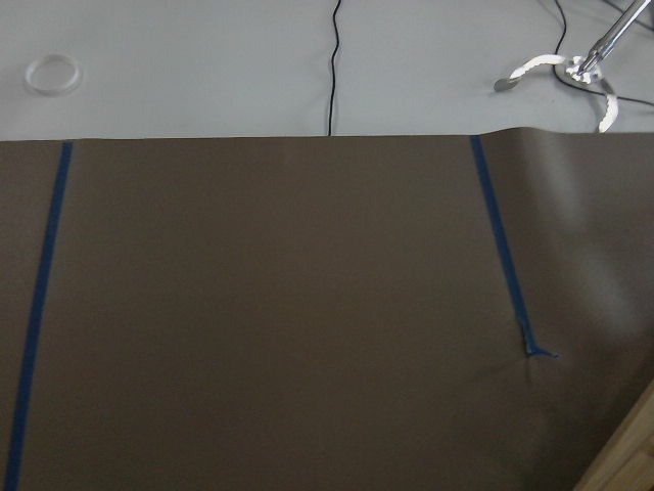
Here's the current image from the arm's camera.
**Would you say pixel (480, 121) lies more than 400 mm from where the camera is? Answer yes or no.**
yes

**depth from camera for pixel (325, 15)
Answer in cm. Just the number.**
64.7

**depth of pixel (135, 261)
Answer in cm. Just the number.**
42.3

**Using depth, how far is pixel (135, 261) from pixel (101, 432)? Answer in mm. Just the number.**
142

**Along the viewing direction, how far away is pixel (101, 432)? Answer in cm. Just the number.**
36.9

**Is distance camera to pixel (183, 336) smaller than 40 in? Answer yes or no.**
yes

